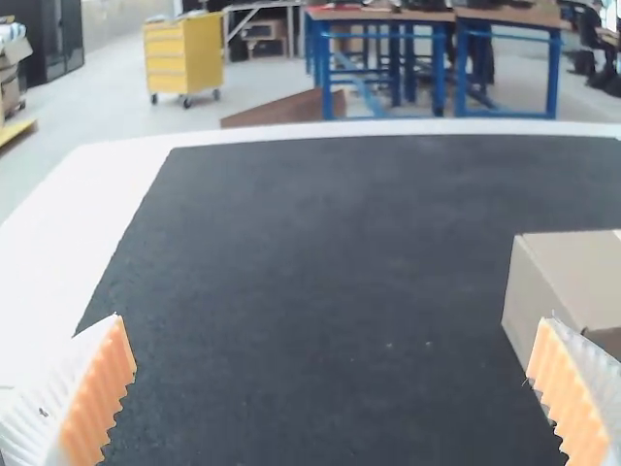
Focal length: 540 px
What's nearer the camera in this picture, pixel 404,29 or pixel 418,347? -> Should be pixel 418,347.
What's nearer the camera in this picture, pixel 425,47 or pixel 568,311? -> Should be pixel 568,311.
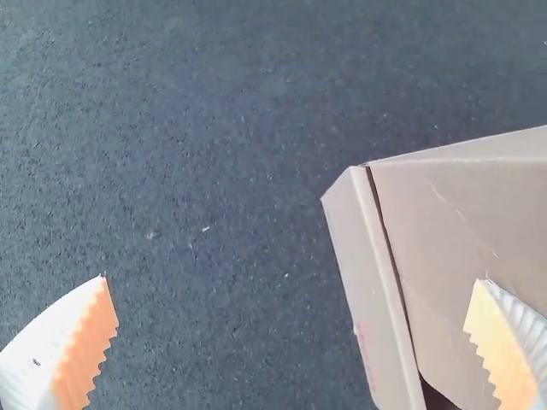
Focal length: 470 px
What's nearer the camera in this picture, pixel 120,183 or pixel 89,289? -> Should be pixel 89,289.
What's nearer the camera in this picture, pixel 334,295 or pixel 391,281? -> Should be pixel 391,281.
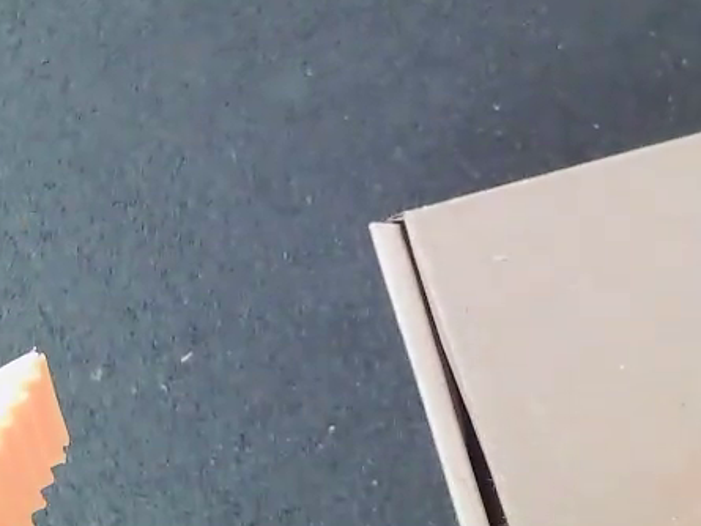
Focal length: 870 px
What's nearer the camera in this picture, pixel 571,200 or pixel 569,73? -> Should be pixel 571,200.
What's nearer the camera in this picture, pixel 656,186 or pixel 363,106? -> Should be pixel 656,186.
